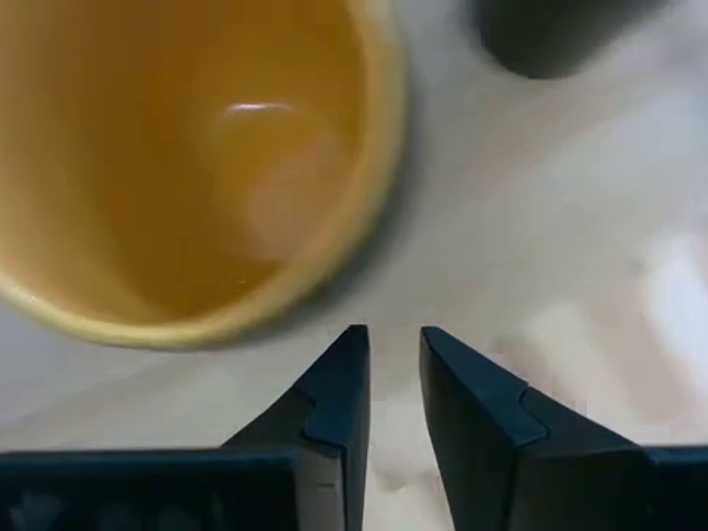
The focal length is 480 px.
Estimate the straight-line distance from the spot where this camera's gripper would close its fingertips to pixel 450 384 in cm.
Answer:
2.4

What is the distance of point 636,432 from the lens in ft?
1.08

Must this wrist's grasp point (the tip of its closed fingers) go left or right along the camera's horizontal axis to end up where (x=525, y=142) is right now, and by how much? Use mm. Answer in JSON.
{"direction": "right", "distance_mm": 60}

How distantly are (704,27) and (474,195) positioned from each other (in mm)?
115

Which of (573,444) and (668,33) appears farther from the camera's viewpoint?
(668,33)

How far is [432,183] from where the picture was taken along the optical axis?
0.20 metres

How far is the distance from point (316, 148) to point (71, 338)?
0.448 ft

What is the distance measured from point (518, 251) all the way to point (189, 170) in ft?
0.46

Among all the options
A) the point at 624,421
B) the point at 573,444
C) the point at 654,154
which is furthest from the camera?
the point at 624,421

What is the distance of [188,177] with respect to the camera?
0.649ft

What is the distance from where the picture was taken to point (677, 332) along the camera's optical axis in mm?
327

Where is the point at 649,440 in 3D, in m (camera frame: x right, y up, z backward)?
(0.207, -0.122, -0.327)

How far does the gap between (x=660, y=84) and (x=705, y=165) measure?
0.124ft

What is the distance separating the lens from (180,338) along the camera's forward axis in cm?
11.6

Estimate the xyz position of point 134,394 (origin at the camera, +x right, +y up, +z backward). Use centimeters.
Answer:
(-9.6, -5.7, -21.1)

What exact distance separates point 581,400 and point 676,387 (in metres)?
0.07

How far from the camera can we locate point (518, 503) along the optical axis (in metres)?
0.06

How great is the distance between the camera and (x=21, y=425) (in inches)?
8.43

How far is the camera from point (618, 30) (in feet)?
0.49

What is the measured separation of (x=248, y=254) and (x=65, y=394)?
0.10 meters

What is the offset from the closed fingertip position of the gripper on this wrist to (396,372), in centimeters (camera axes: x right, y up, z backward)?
(0.5, -2.7, -9.5)

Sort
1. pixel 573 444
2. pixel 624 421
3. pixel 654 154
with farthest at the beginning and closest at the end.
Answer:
pixel 624 421 > pixel 654 154 > pixel 573 444

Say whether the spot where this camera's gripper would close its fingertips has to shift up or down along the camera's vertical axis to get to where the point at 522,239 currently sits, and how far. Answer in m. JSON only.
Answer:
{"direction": "up", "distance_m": 0.030}

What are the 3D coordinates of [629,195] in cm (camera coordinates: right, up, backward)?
(11.4, 2.9, -19.4)

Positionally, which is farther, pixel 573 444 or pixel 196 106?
pixel 196 106

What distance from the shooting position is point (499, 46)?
0.18m
